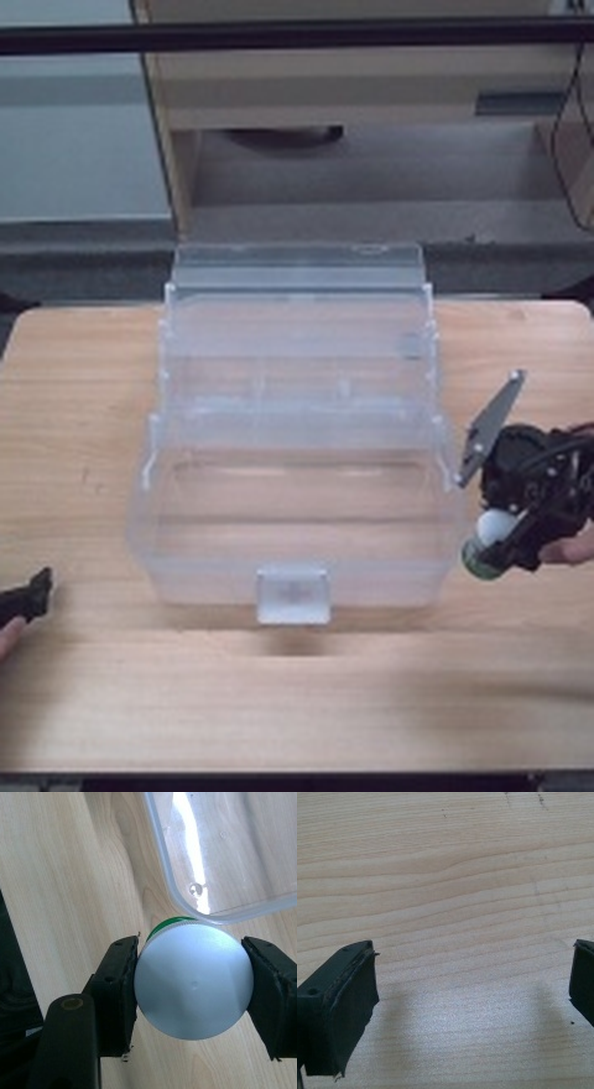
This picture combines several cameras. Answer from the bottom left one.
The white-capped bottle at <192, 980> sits 8.8 cm from the camera.
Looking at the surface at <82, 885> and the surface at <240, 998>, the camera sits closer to the surface at <240, 998>.
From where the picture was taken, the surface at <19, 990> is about 38.6 cm away.
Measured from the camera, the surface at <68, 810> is 26.0 cm away.
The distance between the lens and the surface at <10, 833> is 26.2 cm.
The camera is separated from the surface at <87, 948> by 26.6 cm.
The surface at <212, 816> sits 25.6 cm from the camera.
